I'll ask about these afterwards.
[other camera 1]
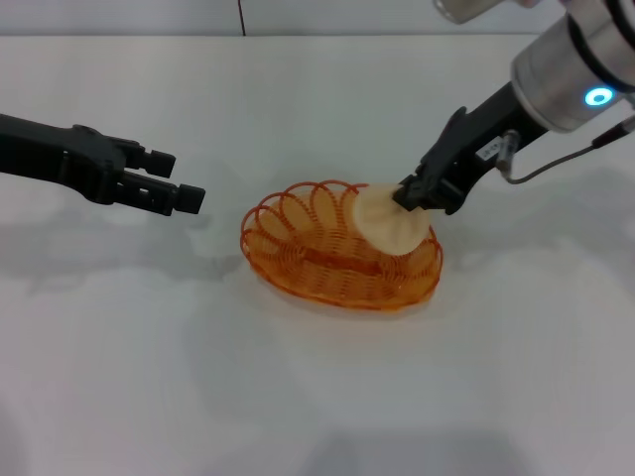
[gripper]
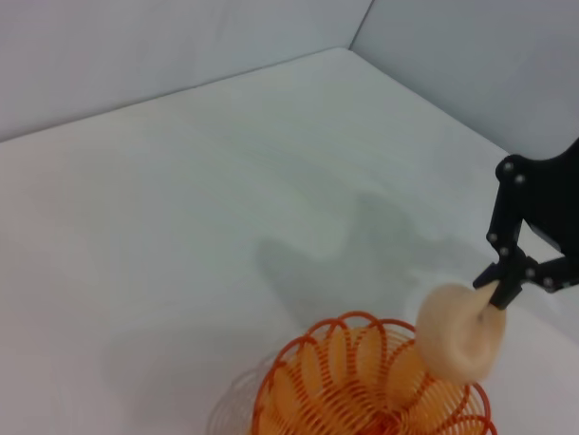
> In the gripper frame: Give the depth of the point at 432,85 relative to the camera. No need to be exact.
Approximately 89 cm.
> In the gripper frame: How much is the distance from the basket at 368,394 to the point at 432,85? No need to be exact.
Close to 62 cm.
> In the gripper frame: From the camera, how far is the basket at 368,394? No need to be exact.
Around 39 cm.
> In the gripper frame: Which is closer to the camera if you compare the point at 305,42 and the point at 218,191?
The point at 218,191 is closer to the camera.
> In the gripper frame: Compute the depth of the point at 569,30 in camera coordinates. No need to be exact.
The point at 569,30 sits about 76 cm away.
